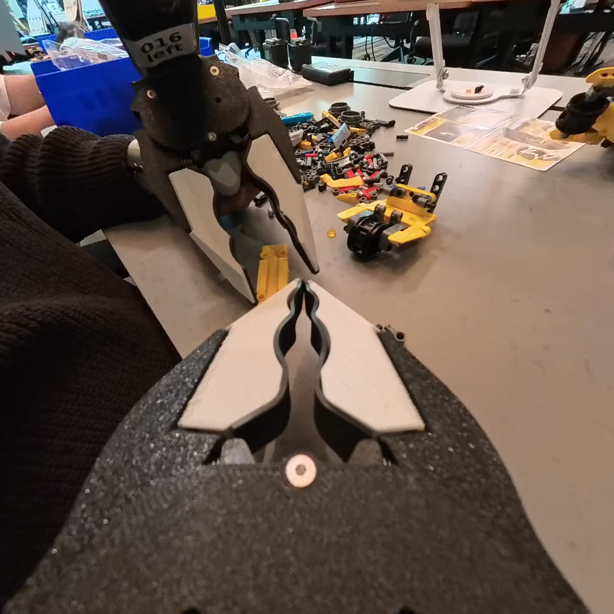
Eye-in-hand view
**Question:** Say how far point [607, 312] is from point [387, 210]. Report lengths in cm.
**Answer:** 16.7 centimetres

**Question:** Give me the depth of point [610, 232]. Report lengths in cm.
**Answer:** 21.1 centimetres

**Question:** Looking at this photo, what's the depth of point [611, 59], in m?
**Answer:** 2.719 metres

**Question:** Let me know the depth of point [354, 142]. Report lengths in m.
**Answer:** 0.354 metres

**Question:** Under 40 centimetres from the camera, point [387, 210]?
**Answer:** yes

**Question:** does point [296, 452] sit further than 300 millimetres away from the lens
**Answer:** no

